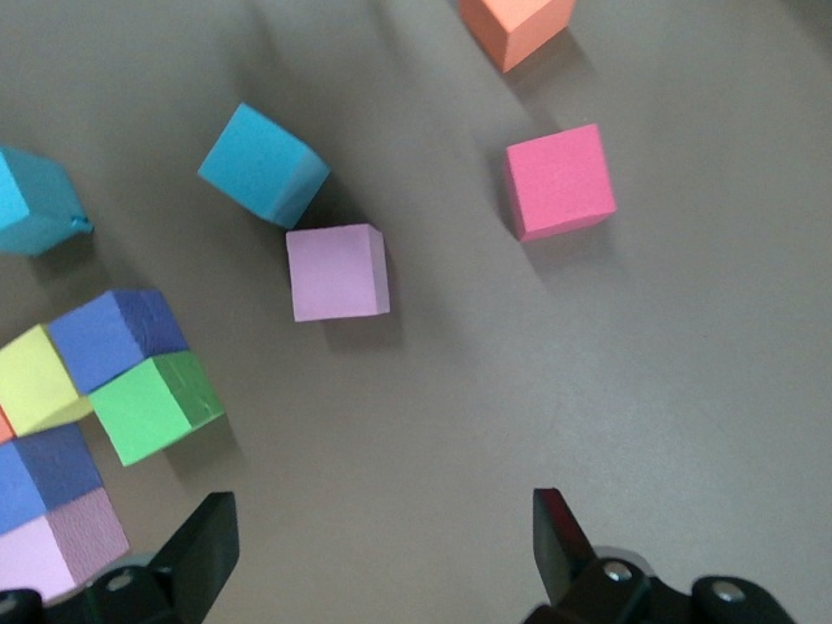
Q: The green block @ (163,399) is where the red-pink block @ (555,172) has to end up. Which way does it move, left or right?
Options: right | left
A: left
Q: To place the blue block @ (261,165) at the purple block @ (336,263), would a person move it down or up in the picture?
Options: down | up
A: down
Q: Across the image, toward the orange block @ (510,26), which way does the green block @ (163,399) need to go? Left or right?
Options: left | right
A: right
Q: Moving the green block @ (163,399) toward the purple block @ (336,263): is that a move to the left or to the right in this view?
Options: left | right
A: right
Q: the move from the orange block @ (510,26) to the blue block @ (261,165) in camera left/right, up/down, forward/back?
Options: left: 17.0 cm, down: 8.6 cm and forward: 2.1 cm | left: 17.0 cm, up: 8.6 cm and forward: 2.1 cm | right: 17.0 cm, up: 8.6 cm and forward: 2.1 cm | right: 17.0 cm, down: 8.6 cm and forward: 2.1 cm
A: left: 17.0 cm, down: 8.6 cm and forward: 2.1 cm
